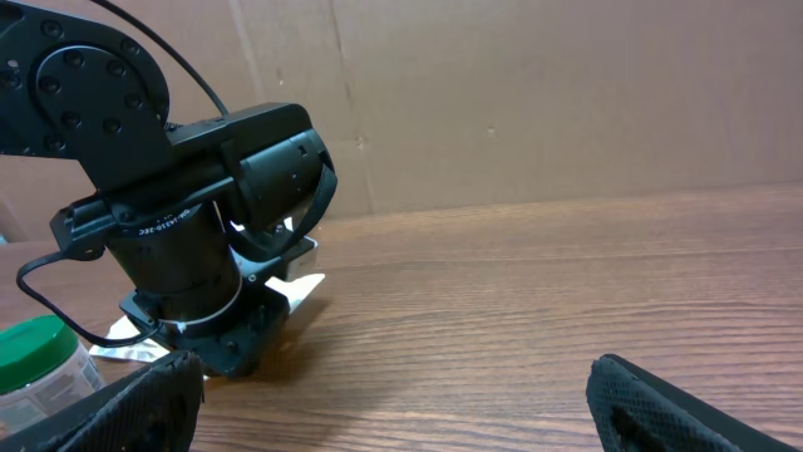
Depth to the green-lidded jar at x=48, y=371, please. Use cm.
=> 32
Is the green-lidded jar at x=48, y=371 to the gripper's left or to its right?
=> left
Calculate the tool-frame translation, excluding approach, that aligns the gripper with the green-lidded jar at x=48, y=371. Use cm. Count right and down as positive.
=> [-28, 16]
